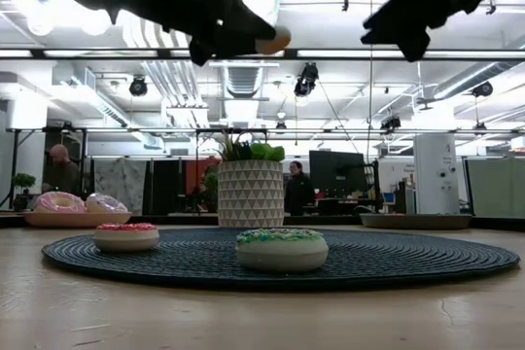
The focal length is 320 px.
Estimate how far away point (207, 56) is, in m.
0.48
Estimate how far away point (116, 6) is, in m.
0.40
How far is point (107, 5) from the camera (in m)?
0.38
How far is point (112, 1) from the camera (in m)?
0.39
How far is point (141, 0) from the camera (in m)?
0.39
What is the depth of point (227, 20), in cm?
38.6
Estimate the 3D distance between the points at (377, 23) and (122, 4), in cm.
32.7
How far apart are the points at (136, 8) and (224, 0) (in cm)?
11.5
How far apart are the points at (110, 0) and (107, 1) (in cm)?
0.4
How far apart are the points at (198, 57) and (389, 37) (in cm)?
27.5
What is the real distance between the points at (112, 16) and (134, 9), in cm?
2.9
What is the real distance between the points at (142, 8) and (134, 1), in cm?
1.1
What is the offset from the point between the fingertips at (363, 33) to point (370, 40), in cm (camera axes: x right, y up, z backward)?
1.4, -0.6, -0.9
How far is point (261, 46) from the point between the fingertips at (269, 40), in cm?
2.0
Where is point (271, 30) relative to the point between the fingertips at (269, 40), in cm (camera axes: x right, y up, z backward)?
0.0, 0.3, 2.4
